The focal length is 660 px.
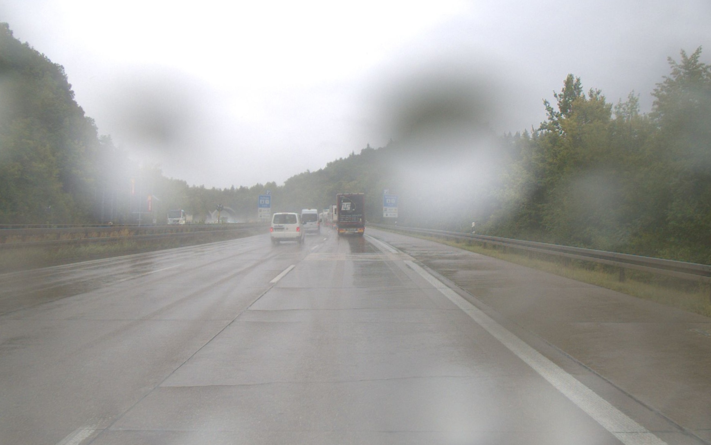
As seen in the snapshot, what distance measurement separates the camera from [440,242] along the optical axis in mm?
41889

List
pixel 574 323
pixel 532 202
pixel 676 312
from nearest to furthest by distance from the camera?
pixel 574 323 → pixel 676 312 → pixel 532 202

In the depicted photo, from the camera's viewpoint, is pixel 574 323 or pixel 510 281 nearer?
pixel 574 323

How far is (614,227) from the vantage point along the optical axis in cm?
2619

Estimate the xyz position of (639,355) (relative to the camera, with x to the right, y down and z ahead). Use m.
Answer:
(3.28, 1.46, 7.56)

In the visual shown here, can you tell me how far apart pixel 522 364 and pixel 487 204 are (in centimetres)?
4481

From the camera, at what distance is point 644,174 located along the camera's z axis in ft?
82.7

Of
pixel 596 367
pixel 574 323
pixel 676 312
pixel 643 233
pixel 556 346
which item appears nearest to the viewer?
pixel 596 367

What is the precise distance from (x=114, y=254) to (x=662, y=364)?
25701 mm

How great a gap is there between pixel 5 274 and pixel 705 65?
25724mm

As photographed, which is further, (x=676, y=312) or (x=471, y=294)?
(x=471, y=294)

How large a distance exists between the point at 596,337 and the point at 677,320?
2.23 meters

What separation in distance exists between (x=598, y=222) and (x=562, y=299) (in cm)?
1658

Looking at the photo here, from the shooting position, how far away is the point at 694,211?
1949cm

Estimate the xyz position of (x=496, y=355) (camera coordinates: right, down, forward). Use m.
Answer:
(1.62, 1.45, 7.57)

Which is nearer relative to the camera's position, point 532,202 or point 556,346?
point 556,346

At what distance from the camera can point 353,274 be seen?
6219cm

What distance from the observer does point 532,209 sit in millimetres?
38404

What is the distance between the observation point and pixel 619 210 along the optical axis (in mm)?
25863

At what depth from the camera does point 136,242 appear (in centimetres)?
3196

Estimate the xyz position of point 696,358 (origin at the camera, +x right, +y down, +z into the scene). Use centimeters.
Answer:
(381, 145, 730)

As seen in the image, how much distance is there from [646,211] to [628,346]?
21583mm

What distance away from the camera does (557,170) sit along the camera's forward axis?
33.8 metres
